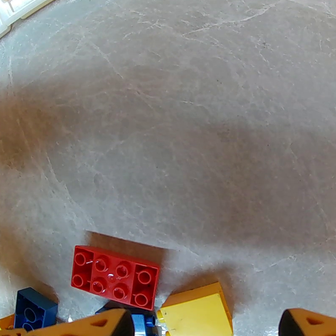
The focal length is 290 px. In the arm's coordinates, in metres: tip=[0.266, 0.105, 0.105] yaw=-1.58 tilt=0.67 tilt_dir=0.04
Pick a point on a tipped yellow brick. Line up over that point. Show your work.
Tipped yellow brick: at (197, 316)
Spot straight below the gripper: (208, 272)
Error right in the image ≈ -0.006 m
Error up in the image ≈ -0.024 m
Image right, in the arm's axes = (cos(yaw), sin(yaw)) = (cos(-1.58), sin(-1.58)) = (-0.009, -1.000)
Image up, in the arm's axes = (-sin(yaw), cos(yaw)) = (1.000, -0.009)
Move = error right * image right + error up * image up = -0.006 * (-0.009, -1.000) + (-0.024) * (1.000, -0.009) = (-0.024, 0.006) m
Goal = tip + move = (0.266, 0.105) + (-0.024, 0.006) = (0.242, 0.111) m
Distance to move = sqrt((-0.024)^2 + 0.006^2) = 0.025 m
Lined up already (within 0.02 m)? 0.025 >= 0.02, so no
